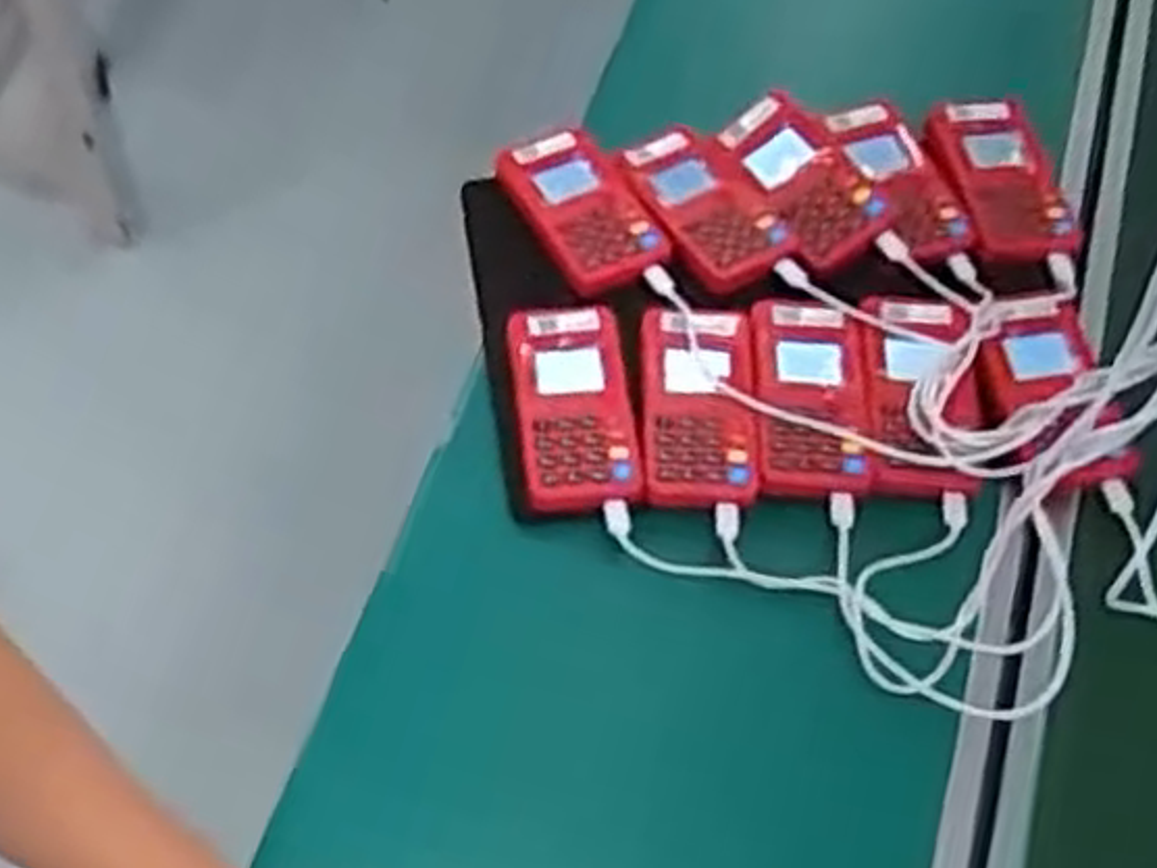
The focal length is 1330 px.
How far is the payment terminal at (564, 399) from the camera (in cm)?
74.1
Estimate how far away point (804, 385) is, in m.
0.724
